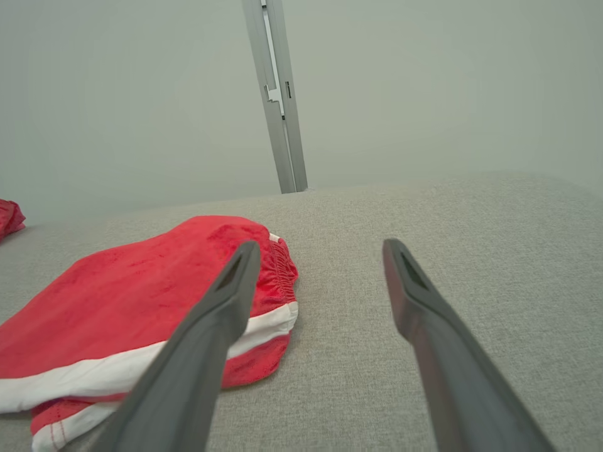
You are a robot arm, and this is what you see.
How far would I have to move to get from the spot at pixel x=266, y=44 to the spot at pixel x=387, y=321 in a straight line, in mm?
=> Somewhere around 589 mm.
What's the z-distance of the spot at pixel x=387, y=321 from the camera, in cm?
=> Roughly 23.6 cm.
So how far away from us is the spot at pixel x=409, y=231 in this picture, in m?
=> 0.332 m or so.
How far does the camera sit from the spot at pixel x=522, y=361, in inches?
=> I'd estimate 7.8 in.
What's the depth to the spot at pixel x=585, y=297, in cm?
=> 23.3 cm from the camera.
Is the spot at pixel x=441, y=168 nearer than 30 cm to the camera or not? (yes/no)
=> No
